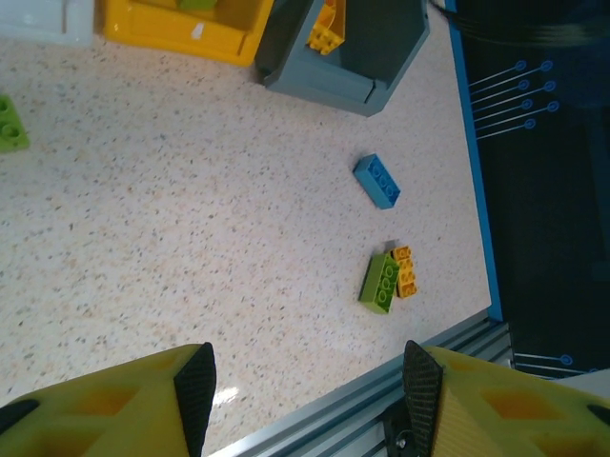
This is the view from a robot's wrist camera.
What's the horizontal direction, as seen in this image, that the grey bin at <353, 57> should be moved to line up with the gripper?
left
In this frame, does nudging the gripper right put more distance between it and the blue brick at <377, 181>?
no
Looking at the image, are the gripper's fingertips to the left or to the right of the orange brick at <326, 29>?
left
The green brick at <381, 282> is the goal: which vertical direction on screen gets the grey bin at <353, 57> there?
down
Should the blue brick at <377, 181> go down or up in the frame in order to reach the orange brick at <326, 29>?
up
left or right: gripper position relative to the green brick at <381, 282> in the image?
left
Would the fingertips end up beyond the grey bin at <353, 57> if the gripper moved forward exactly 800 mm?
yes
